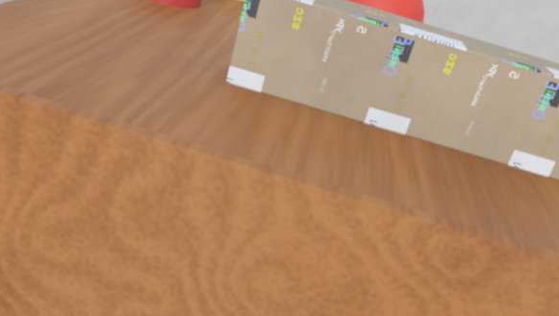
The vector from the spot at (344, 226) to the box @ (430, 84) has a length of 9.5 cm.
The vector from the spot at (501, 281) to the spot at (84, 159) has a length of 15.1 cm.
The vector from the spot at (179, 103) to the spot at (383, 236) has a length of 9.6 cm.
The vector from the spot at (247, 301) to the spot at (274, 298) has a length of 1.0 cm.
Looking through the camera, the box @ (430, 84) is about 27.7 cm away.
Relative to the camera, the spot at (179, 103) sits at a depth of 25.0 cm.
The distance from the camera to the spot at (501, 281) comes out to 21.5 cm.
